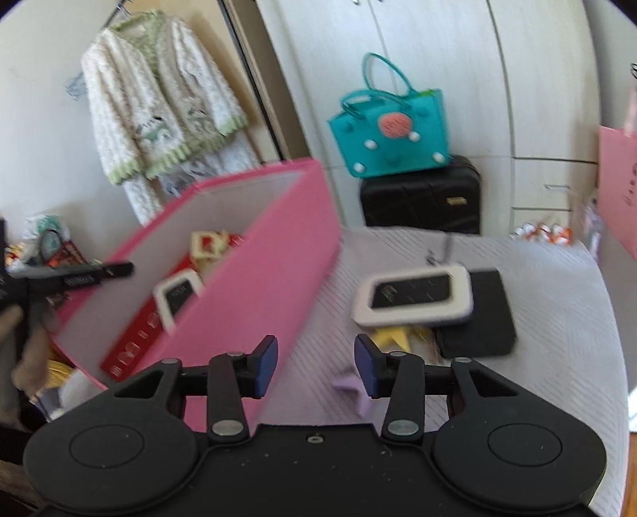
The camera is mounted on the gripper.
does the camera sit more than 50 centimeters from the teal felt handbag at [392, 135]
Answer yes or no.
Yes
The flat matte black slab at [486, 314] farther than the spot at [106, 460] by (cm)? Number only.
16.5
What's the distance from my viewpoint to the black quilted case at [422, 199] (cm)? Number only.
75.3
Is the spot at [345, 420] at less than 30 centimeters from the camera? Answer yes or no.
Yes
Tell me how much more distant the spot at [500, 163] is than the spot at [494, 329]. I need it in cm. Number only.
59.0
